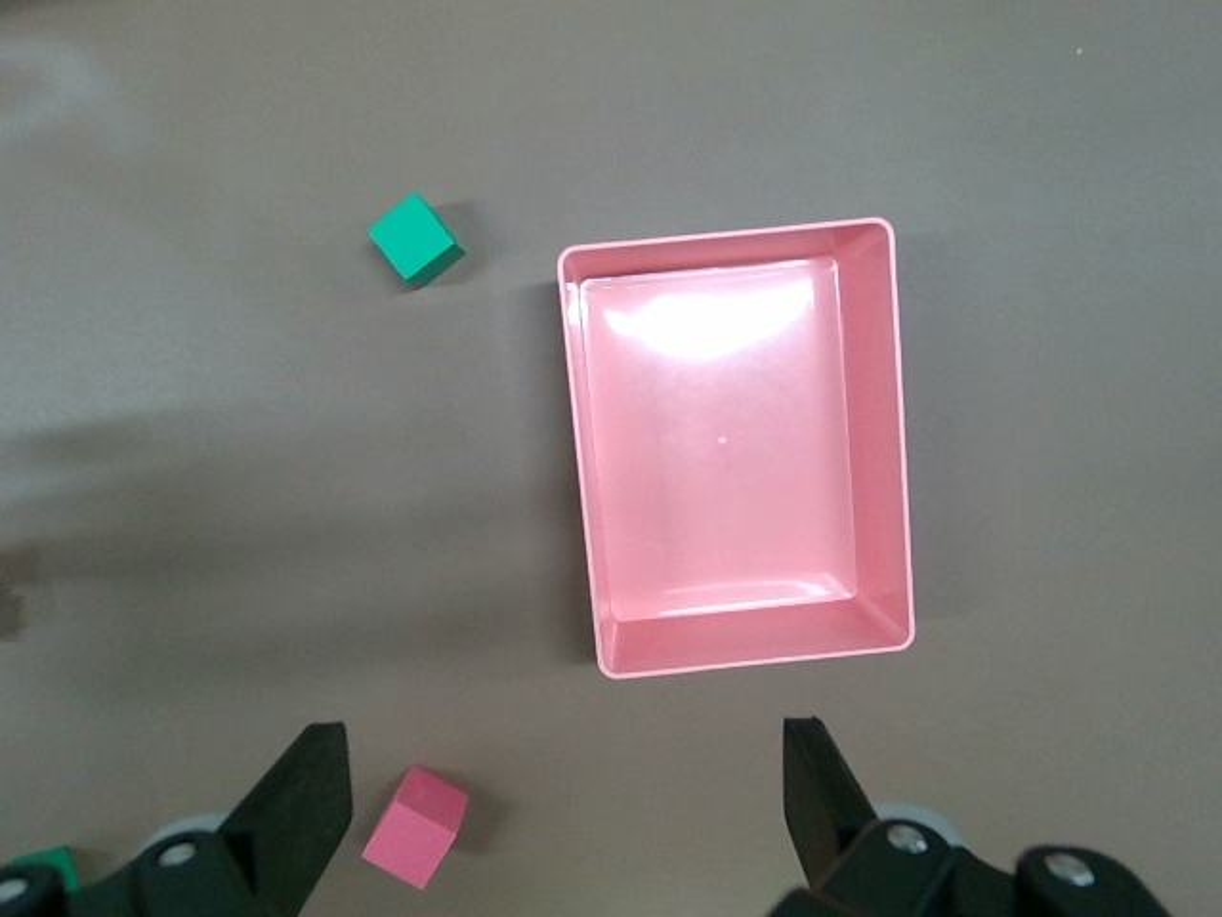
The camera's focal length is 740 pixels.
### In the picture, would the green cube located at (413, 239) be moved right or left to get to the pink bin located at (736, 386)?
right

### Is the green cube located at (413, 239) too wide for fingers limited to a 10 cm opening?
No

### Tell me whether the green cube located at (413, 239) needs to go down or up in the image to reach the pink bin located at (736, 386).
down

